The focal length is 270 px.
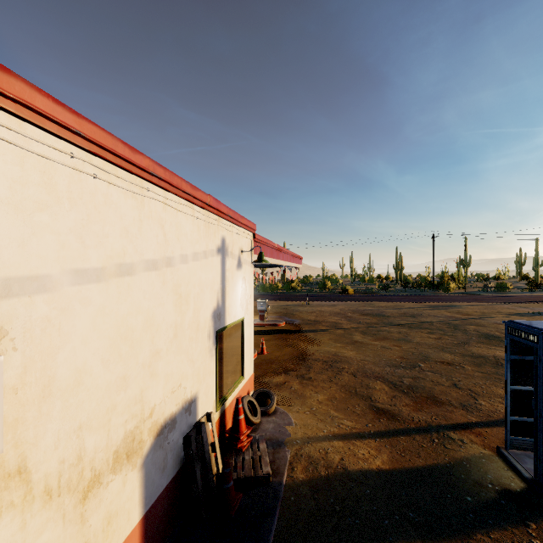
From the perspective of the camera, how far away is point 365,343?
13.8m

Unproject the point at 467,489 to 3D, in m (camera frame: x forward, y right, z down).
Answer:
(4.59, 3.32, 3.70)

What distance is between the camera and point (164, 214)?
3.65 m

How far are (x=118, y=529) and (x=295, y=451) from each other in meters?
3.58

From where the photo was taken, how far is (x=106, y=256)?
2715mm

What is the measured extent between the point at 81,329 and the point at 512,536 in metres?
6.12

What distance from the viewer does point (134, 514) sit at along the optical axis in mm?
3102

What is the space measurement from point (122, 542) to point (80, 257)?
10.1 ft

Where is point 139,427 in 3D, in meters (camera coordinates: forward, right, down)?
(3.18, -1.55, 1.83)

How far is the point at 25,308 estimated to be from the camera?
2.00 m

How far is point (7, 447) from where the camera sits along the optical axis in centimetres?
188

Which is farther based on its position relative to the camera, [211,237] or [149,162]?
[211,237]

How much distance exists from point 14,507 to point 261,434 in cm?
469

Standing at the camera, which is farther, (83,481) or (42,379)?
(83,481)

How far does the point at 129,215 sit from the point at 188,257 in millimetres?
1352

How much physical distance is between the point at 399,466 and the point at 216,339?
4238 mm

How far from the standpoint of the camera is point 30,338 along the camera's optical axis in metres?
2.03

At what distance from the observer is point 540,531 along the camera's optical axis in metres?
3.85

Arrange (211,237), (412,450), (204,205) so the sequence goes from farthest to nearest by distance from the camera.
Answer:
(412,450) > (211,237) > (204,205)

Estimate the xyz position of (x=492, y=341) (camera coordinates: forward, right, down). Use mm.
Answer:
(13383, 10894, 3450)

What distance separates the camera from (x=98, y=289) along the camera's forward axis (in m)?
2.62

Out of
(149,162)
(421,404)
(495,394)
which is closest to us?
(149,162)
